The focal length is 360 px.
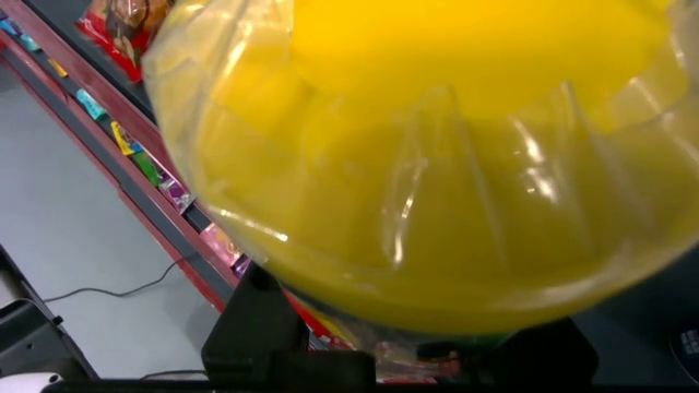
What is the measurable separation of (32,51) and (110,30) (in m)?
0.959

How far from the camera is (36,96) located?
1.558 m

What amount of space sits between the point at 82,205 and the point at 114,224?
162 millimetres

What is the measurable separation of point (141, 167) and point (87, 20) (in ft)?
1.456

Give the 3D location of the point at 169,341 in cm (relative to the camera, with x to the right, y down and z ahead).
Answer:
(-55.9, 44.0, 112.4)

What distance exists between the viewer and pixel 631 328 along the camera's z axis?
0.976 feet

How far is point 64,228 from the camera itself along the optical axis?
130.1cm

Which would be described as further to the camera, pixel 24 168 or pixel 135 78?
pixel 24 168

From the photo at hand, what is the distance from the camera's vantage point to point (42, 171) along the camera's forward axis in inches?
55.72

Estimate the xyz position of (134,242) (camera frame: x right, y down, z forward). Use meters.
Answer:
(-0.759, 0.152, 1.274)

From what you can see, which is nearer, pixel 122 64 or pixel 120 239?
pixel 122 64

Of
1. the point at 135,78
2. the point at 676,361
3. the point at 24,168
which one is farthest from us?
the point at 24,168

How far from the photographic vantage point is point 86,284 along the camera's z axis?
1206 mm

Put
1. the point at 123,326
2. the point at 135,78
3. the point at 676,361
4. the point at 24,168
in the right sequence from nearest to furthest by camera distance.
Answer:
the point at 676,361 < the point at 135,78 < the point at 123,326 < the point at 24,168

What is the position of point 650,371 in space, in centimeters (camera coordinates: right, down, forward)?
(23.2, 13.2, 28.1)

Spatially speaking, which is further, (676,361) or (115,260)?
(115,260)

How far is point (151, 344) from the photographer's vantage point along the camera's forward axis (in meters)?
1.120

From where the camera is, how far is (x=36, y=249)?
4.150ft

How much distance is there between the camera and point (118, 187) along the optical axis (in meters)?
1.334

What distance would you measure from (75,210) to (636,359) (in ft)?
5.342

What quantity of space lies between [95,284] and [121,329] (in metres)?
0.192

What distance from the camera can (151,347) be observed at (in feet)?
3.662

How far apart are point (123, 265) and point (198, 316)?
334mm
